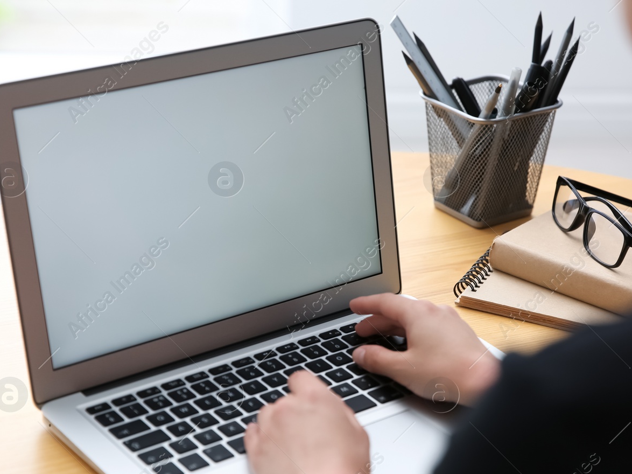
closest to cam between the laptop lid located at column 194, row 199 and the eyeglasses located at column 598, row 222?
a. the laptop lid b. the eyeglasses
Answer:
a
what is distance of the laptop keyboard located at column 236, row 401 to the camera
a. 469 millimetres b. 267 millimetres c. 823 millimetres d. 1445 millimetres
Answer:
c
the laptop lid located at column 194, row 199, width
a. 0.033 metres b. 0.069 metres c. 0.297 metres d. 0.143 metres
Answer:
c
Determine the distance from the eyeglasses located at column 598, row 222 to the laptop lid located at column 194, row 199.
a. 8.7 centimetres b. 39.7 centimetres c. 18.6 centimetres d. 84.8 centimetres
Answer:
b
